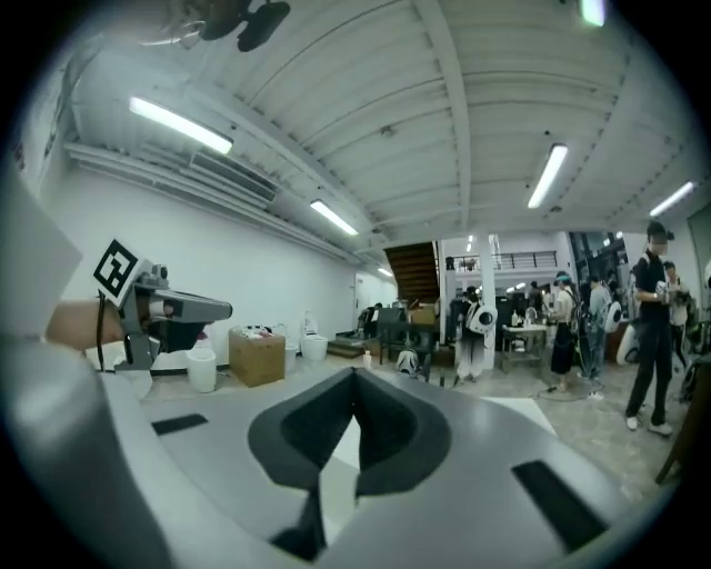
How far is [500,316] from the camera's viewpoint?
2736mm

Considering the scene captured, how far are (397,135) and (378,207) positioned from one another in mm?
1529

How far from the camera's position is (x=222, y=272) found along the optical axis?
2.359 meters

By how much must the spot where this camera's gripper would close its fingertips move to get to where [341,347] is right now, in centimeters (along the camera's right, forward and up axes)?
(-37.8, 392.1, -150.4)

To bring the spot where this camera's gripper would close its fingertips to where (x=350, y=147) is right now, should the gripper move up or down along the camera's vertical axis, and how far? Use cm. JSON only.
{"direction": "up", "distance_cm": 170.0}

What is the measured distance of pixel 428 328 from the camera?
294.8 centimetres

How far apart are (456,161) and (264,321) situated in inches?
159.94

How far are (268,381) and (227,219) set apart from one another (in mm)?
2749

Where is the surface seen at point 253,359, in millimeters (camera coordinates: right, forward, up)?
(-1380, 1927, -997)

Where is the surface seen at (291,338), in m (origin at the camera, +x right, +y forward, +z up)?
(-1.450, 3.480, -1.184)

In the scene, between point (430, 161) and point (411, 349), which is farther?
point (411, 349)

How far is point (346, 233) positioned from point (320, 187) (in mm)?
1731

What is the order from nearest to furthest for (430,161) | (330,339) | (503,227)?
(430,161) → (503,227) → (330,339)

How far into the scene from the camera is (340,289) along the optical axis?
5058mm

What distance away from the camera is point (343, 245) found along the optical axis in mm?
4646

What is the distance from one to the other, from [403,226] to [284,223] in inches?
99.82

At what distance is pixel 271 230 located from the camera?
3.094m

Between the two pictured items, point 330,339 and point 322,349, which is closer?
point 322,349

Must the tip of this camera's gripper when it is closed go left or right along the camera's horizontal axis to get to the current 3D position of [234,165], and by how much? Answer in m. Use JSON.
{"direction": "left", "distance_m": 1.679}

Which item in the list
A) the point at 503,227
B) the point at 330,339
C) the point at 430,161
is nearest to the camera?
the point at 430,161

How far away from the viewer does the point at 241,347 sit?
6.775 feet

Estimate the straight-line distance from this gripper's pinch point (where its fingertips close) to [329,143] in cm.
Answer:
231.4

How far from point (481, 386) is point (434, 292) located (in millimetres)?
3203

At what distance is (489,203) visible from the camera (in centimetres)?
211.3

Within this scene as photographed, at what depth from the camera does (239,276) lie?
8.564ft

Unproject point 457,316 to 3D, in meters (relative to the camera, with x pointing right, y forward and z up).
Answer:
(2.154, 3.263, -0.671)
